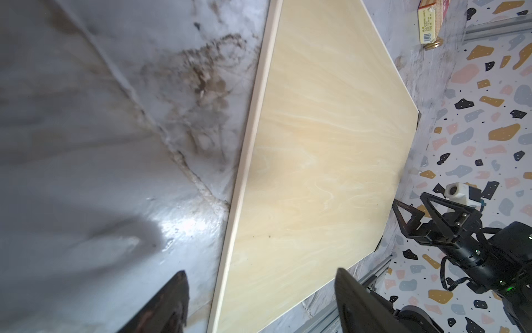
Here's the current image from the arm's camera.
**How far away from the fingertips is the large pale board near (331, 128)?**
approximately 148 mm

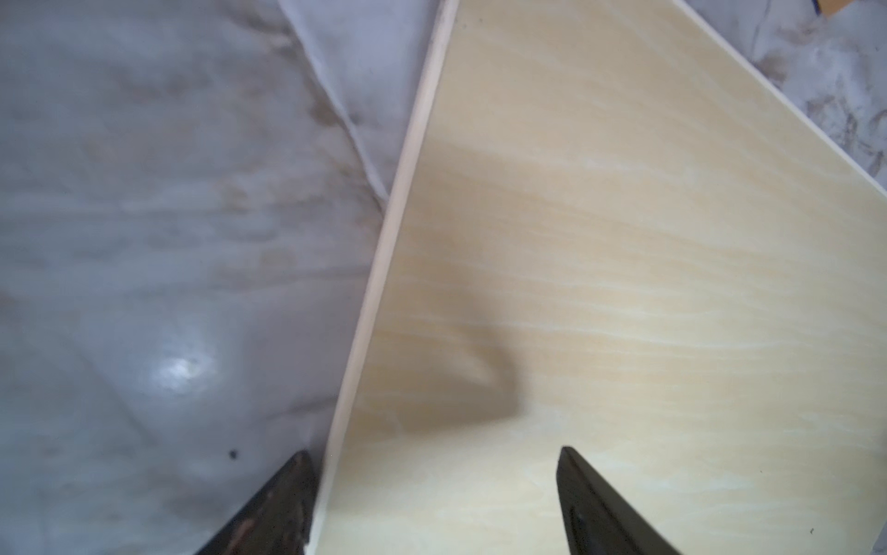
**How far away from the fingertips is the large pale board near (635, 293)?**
approximately 93 mm

